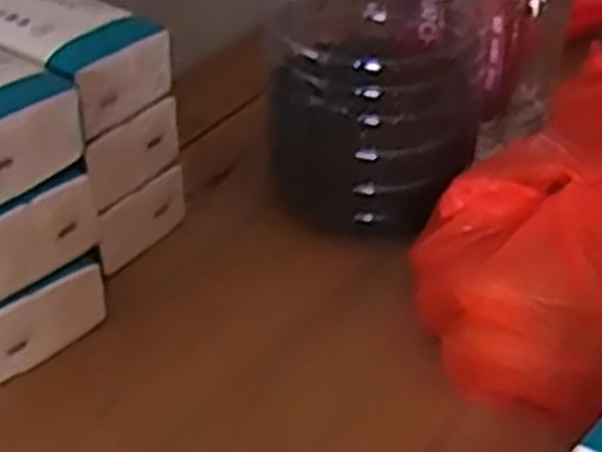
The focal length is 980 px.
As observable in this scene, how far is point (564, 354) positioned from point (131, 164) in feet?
1.062

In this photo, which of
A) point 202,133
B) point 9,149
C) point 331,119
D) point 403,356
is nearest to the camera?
point 9,149

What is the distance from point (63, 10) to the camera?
0.676m

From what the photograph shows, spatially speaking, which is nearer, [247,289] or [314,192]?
[247,289]

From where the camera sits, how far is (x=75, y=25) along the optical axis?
66.5 cm

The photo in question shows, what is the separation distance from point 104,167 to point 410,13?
0.296 m

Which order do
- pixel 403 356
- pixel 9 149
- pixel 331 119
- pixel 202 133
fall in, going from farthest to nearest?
1. pixel 202 133
2. pixel 331 119
3. pixel 403 356
4. pixel 9 149

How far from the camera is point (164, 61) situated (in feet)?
2.225

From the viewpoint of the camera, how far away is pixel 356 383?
622mm

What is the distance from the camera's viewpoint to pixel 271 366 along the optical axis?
62.5 centimetres

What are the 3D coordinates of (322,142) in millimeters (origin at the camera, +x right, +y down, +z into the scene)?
(16, -62, 723)

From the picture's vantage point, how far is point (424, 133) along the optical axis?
2.336 feet

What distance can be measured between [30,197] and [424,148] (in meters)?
0.283

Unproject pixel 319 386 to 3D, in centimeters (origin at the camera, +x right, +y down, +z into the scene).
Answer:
(1.2, 10.2, 61.7)

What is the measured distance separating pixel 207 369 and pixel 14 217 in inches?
5.95

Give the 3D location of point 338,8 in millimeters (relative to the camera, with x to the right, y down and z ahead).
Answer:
(31, -175, 785)

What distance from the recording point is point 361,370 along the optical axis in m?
0.629

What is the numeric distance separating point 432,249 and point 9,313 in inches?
10.67

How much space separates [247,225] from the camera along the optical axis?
74.8 centimetres

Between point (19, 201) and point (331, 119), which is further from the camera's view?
point (331, 119)

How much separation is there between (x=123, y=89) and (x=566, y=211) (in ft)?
0.977

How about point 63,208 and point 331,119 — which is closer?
point 63,208

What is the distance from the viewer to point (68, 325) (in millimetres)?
656
